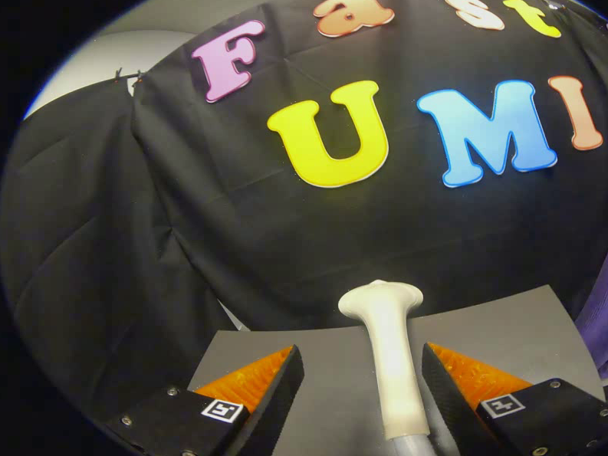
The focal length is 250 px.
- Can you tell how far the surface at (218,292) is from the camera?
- Around 78.2cm
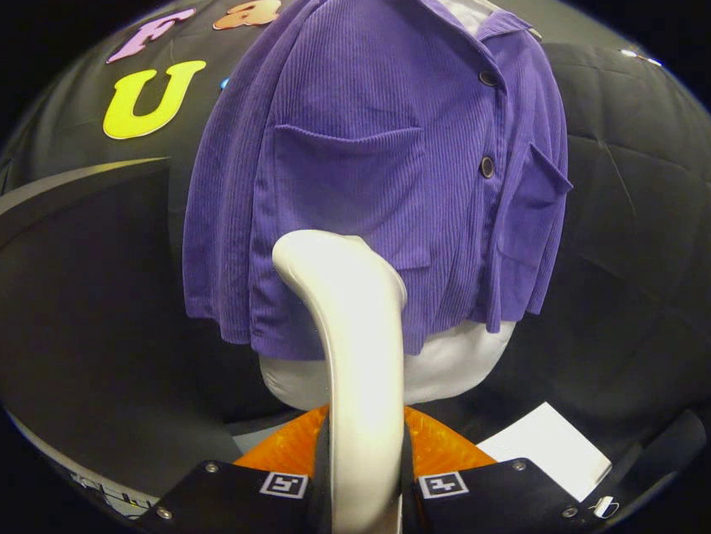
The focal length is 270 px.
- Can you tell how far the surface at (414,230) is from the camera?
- Around 22.2cm
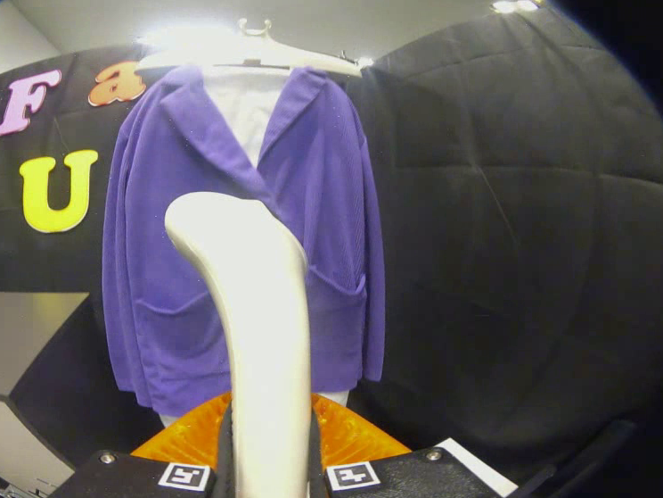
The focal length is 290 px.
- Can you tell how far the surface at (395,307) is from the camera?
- Around 91.6cm
